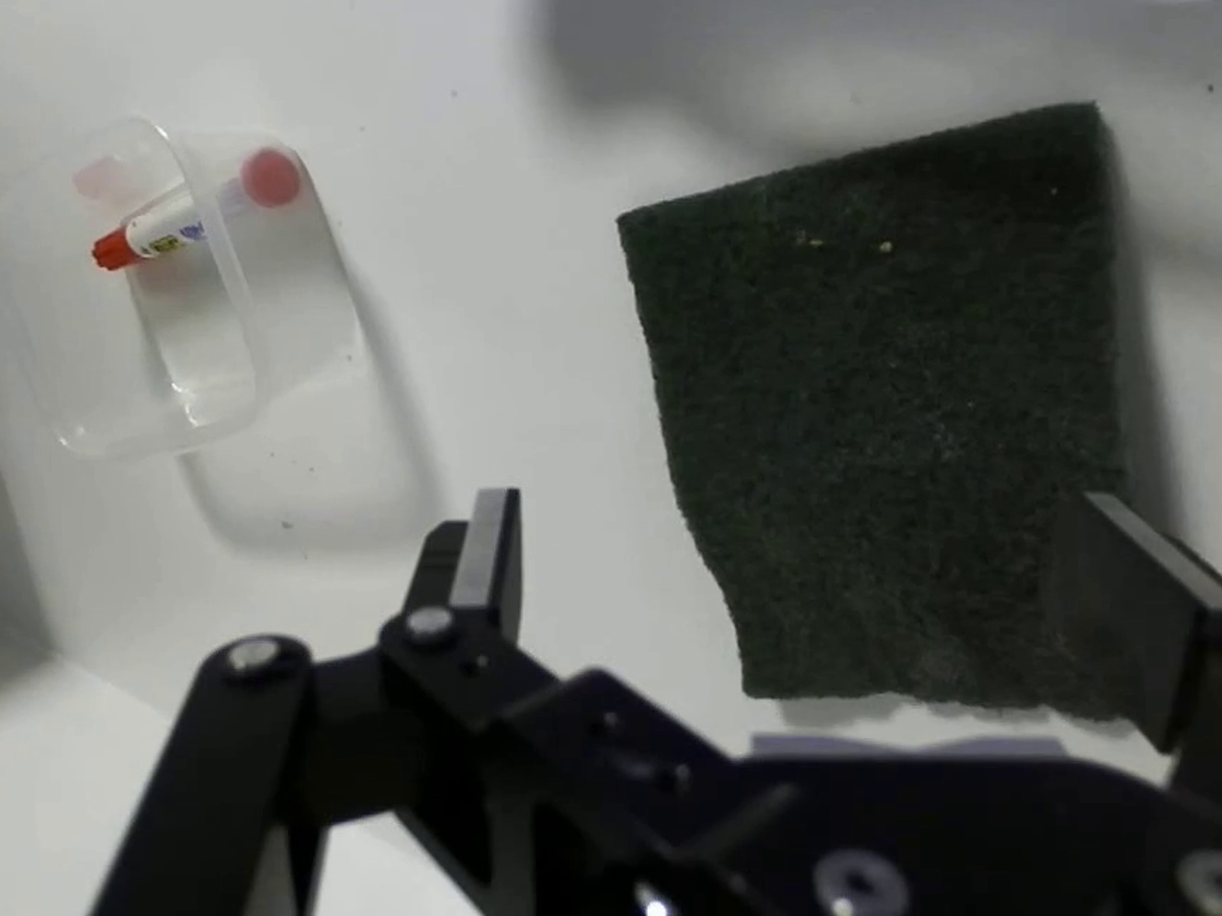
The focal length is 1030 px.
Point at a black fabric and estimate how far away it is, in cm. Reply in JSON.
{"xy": [888, 381], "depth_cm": 24.5}
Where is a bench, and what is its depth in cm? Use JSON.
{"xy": [438, 99], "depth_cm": 31.6}
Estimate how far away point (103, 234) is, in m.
0.459
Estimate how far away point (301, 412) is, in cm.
41.4
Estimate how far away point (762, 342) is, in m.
0.266
